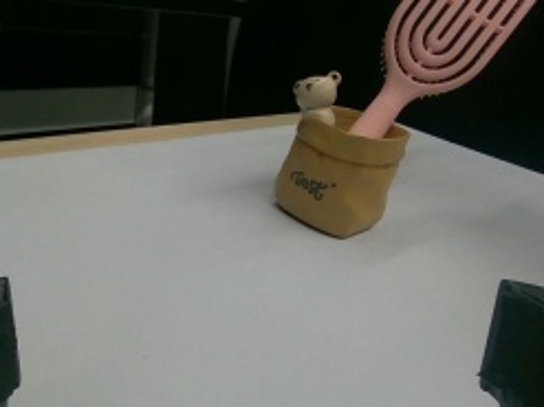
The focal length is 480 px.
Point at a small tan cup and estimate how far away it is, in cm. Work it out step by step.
Pixel: (342, 166)
Edge pixels: (289, 153), (386, 188)
Size in pixels = sqrt((386 - 289)**2 + (188 - 153)**2) = 103 px
Real size ~ 7.5 cm
Distance = focal length * real size / size in pixels = 480 * 7.5 / 103 = 35.0 cm
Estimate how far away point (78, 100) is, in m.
1.835
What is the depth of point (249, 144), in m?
0.522
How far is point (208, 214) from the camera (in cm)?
36.0
